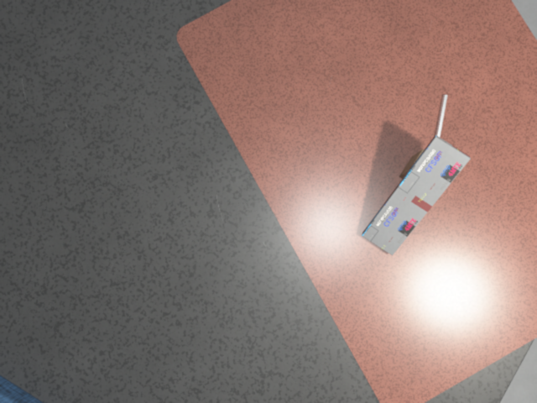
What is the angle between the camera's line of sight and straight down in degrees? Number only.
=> 5
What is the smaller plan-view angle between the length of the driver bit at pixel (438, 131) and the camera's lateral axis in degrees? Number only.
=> 78
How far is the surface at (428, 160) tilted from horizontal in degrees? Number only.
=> 30
